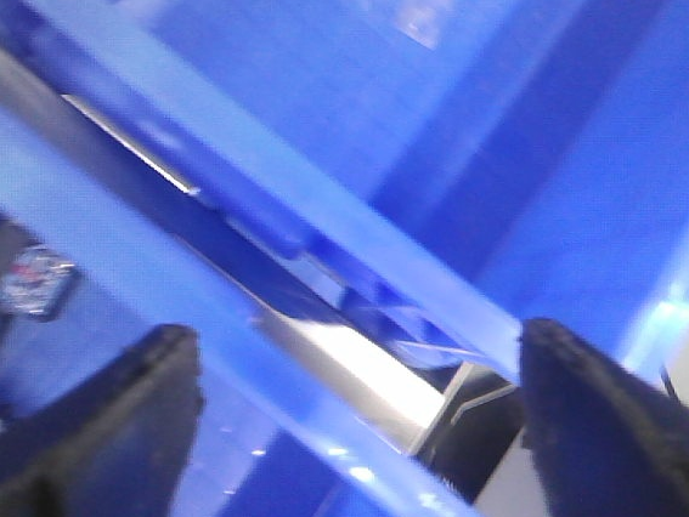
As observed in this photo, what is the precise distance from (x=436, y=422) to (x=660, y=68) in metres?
0.23

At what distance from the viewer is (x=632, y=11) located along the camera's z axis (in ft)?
1.26

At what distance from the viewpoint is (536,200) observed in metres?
0.35

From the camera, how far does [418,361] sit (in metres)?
0.31

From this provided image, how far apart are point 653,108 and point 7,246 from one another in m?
0.31

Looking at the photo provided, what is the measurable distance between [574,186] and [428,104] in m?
0.10

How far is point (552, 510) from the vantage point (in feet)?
0.36

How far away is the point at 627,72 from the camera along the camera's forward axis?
14.38 inches

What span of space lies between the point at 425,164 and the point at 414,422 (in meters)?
0.14

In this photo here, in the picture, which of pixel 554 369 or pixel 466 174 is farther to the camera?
pixel 466 174

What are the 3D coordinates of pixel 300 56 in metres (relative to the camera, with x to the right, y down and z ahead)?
(-0.025, -0.118, 0.344)

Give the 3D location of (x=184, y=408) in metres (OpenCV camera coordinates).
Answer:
(-0.029, 0.027, 0.110)

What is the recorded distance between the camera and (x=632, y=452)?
3.18 inches

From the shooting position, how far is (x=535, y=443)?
0.375 feet

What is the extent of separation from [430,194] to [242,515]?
0.638 ft

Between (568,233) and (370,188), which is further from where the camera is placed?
(370,188)

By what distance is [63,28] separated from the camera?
0.546ft

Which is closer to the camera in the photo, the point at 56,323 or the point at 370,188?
the point at 56,323

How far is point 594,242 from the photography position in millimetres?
250

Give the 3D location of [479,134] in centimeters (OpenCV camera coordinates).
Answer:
(8.1, -7.4, 35.4)

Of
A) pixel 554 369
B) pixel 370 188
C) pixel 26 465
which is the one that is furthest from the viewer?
pixel 370 188

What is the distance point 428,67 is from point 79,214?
0.827 ft

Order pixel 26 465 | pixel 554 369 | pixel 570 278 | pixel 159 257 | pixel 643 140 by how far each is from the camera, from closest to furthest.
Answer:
1. pixel 26 465
2. pixel 554 369
3. pixel 159 257
4. pixel 570 278
5. pixel 643 140
